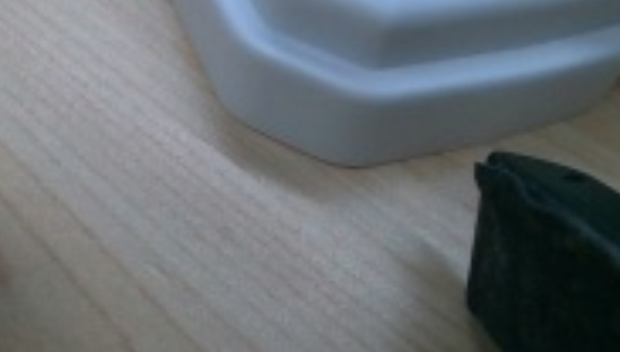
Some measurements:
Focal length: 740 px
Is point x=191, y=289 in excess of 70 mm from the lens? Write 1 for yes and 0 for no. 1
Give me the range from the camera to point x=618, y=25. Answer in mm. approx. 114 mm
am i right that point x=76, y=174 is further from camera than point x=618, y=110
Write 1 for yes and 0 for no. 0
Which sits in front relative to the camera, point x=157, y=72 or point x=570, y=191? point x=570, y=191
